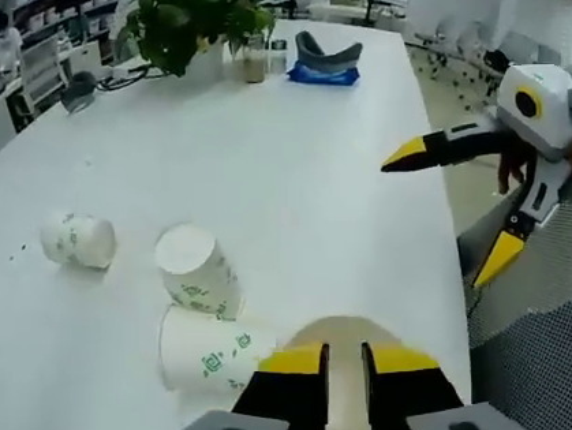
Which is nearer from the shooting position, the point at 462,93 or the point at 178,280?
the point at 178,280

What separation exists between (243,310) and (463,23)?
5137 millimetres

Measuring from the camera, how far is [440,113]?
2.368 metres

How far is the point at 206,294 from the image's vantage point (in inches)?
8.56

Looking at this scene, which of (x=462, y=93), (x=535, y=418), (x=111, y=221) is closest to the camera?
(x=535, y=418)

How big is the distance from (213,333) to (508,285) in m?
0.305

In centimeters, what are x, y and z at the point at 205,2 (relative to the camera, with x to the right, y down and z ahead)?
(-20.5, -45.8, 49.3)

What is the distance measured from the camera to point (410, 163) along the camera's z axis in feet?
0.818

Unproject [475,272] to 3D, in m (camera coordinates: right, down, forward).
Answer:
(0.223, 0.072, 0.286)

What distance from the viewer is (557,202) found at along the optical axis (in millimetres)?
149

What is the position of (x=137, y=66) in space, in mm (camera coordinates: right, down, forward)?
(-615, -560, 917)

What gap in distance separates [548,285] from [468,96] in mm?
3584

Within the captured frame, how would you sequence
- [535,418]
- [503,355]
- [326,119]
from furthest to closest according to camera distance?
[326,119] → [503,355] → [535,418]

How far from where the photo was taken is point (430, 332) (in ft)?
0.769

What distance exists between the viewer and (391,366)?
0.259 ft

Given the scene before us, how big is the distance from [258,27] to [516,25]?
190.13 inches

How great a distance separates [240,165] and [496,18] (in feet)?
18.822

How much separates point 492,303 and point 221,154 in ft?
1.450

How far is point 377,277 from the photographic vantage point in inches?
11.17

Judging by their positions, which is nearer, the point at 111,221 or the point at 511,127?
the point at 511,127

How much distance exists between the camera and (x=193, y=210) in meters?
0.362

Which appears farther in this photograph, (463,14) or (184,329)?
(463,14)

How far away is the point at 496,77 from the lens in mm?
2060
